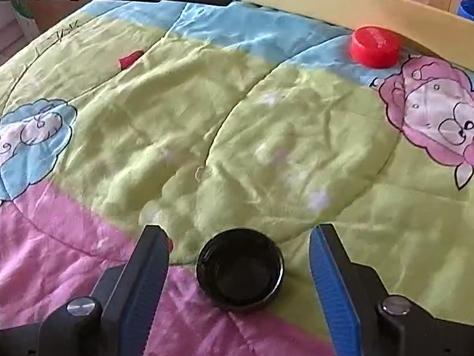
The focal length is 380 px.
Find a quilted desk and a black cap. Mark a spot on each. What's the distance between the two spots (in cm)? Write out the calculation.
Quilted desk: at (306, 162), depth ≈ 16.4 cm
Black cap: at (240, 271), depth ≈ 12.7 cm
Offset across the image ≈ 4.7 cm
Depth offset = 16.4 − 12.7 = 3.7 cm
Distance = √(offset across the image² + depth offset²) = √(4.7² + 3.7²) = 6.0 cm
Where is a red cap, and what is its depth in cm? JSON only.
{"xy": [374, 47], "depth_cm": 20.0}
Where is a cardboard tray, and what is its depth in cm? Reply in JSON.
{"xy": [428, 22], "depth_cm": 19.3}
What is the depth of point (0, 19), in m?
1.248
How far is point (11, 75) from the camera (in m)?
0.235
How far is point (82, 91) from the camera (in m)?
0.214
